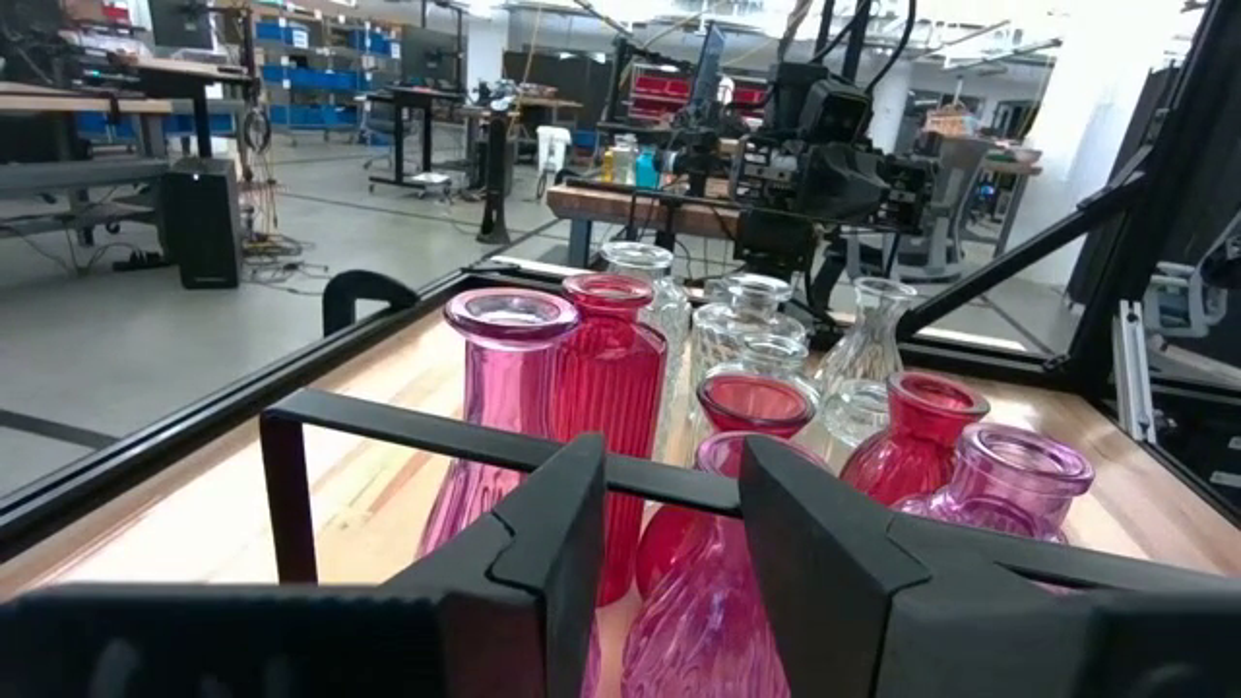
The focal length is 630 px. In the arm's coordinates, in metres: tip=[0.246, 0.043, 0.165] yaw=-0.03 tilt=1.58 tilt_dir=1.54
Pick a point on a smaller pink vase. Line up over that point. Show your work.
Smaller pink vase: at (1018, 474)
Where the gripper would land: (678, 496)
Error right in the picture: about 0.086 m
Error up in the picture: about 0.035 m
Picture right, in the arm's axes = (cos(yaw), sin(yaw)) = (cos(-0.03), sin(-0.03)) = (1.000, -0.030)
Picture up, in the arm's axes = (-sin(yaw), cos(yaw)) = (0.030, 1.000)
Move = error right * picture right + error up * picture up = 0.086 * (1.000, -0.030) + 0.035 * (0.030, 1.000) = (0.087, 0.032) m
New position = tip + move = (0.246, 0.043) + (0.087, 0.032) = (0.333, 0.075) m
Length of the move = sqrt(0.087^2 + 0.032^2) = 0.093 m
Lined up to begin with (within 0.02 m)? 0.093 >= 0.02, so no
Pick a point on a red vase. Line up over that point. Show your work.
Red vase: at (898, 466)
Where the gripper would land: (678, 496)
Error right in the picture: about 0.097 m
Error up in the picture: about 0.107 m
Picture right, in the arm's axes = (cos(yaw), sin(yaw)) = (cos(-0.03), sin(-0.03)) = (1.000, -0.030)
Picture up, in the arm's axes = (-sin(yaw), cos(yaw)) = (0.030, 1.000)
Move = error right * picture right + error up * picture up = 0.097 * (1.000, -0.030) + 0.107 * (0.030, 1.000) = (0.100, 0.104) m
New position = tip + move = (0.246, 0.043) + (0.100, 0.104) = (0.346, 0.147) m
Length of the move = sqrt(0.100^2 + 0.104^2) = 0.144 m
Lined up to begin with (within 0.02 m)? 0.144 >= 0.02, so no
